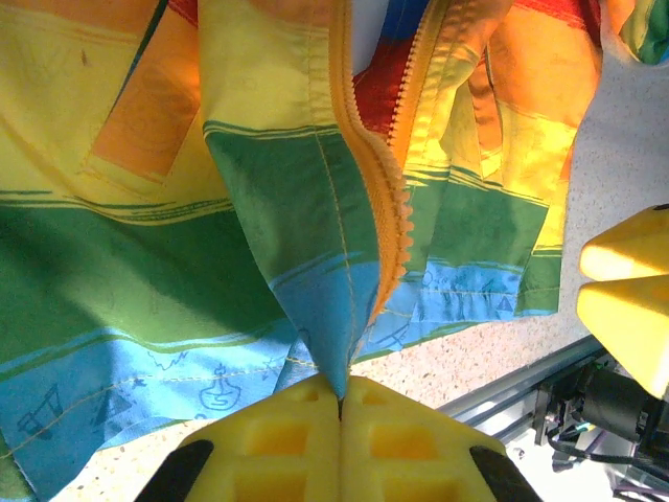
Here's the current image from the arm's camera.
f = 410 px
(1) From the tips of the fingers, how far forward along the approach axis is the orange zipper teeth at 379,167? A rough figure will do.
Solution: 2 in.
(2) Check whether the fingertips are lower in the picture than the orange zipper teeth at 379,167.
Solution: Yes.
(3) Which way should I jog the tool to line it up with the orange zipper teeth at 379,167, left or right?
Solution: Right.
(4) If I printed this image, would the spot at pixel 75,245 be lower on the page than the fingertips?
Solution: No.
